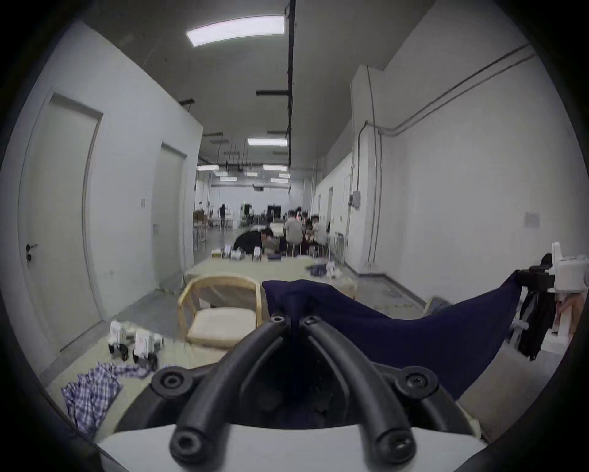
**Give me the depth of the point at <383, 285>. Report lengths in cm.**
302.9 cm.

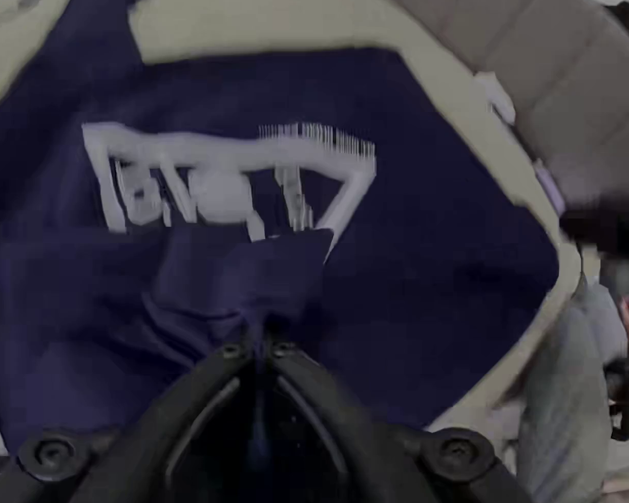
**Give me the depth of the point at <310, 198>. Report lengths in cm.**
21.4 cm.

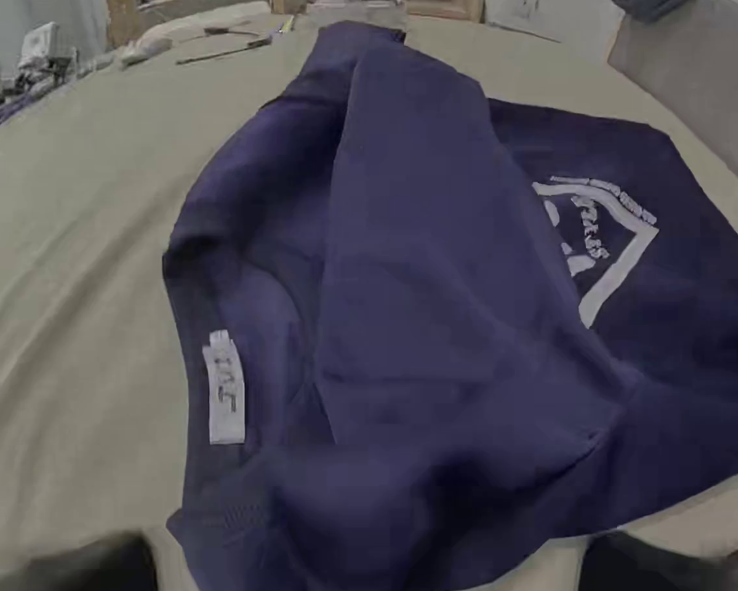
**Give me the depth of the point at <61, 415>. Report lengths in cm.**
14.6 cm.

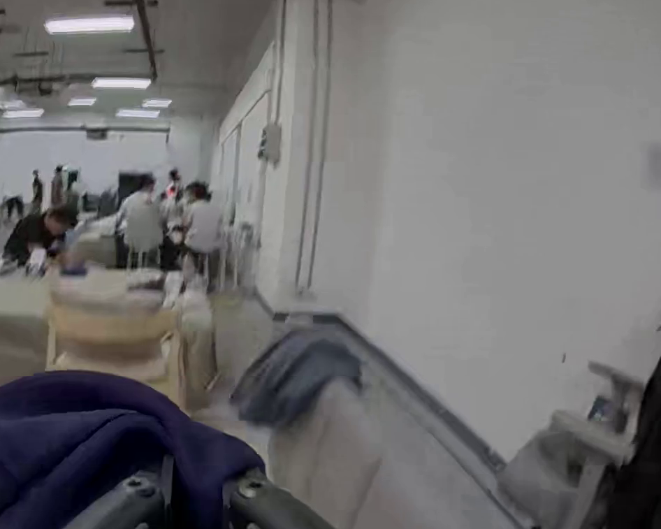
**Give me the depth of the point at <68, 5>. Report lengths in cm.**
489.3 cm.

